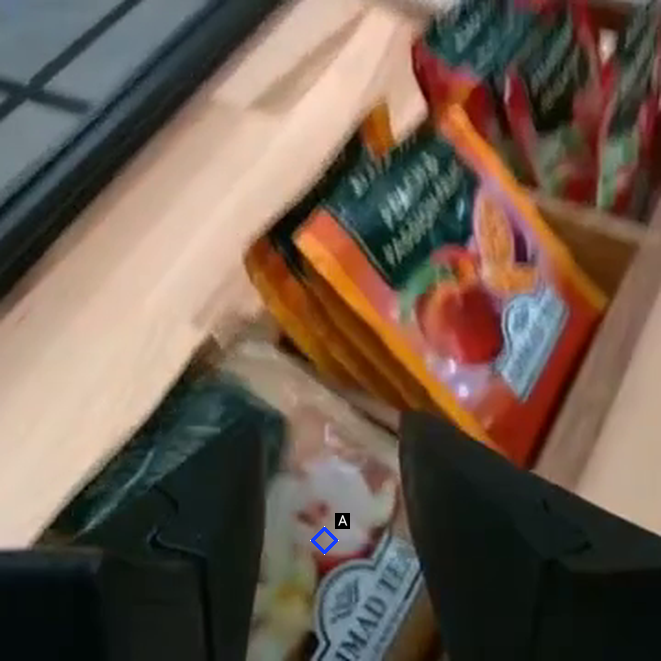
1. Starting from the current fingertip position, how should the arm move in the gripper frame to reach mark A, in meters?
Move the gripper 0.002 metres to the left, 0.023 metres down and 0.000 metres back.
